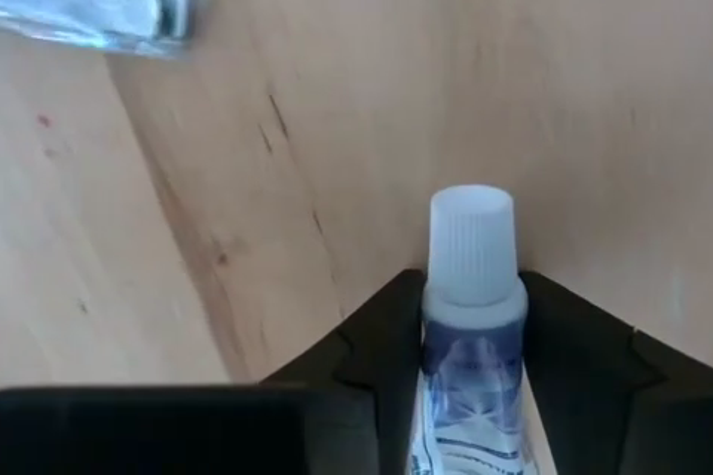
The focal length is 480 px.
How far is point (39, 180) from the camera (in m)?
0.107
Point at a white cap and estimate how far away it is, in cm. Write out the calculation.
Pixel: (471, 244)
Edge pixels: (473, 186), (473, 305)
Apparent span = 305 - 186 = 119 px
Actual span ≈ 2.2 cm
Depth = focal length × actual span / apparent span = 480 × 2.2 / 119 = 8.9 cm
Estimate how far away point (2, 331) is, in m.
0.121
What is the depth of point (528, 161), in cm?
10.1
